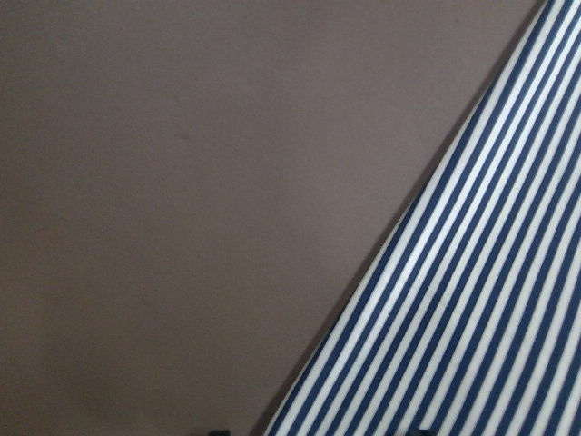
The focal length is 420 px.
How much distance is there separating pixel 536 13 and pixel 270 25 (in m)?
0.112

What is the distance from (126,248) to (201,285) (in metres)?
0.033

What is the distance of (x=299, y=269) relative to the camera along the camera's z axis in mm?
162

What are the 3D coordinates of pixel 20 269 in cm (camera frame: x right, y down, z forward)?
(-10.3, 1.9, 16.1)

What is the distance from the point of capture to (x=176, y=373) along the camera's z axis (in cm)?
15.6

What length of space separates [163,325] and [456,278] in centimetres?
11.2

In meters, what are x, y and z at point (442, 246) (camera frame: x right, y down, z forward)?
(0.058, 0.010, 0.163)

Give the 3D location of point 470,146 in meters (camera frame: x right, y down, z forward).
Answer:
(0.072, -0.029, 0.168)

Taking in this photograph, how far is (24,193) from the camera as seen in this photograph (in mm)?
165

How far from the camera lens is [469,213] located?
6.49 inches

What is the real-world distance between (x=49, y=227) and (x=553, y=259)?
0.195 metres

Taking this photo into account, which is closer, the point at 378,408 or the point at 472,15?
the point at 378,408

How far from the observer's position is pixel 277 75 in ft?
0.565

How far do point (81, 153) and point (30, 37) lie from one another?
0.055 metres

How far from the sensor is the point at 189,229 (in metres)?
0.164

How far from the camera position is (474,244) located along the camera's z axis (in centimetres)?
16.3

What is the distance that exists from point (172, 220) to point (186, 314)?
3.6 centimetres

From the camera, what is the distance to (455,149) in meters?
0.168

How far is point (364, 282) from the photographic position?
0.161 m
